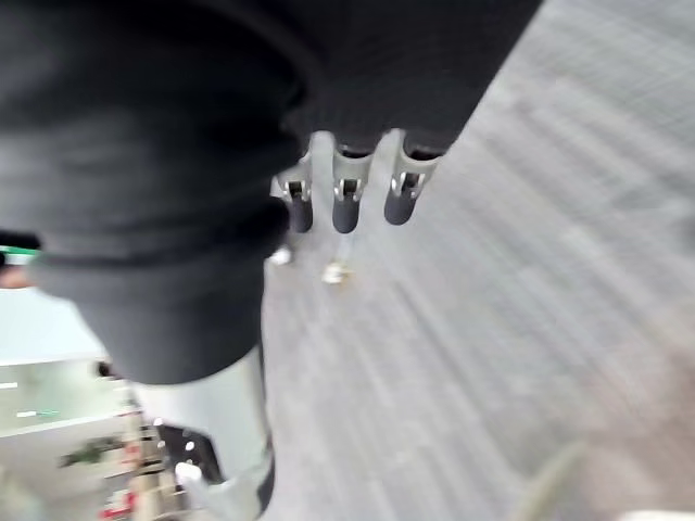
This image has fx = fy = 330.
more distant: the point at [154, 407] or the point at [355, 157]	the point at [355, 157]
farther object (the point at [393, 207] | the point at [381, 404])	the point at [381, 404]
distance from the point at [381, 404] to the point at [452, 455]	0.340 m
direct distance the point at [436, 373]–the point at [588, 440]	0.388 m
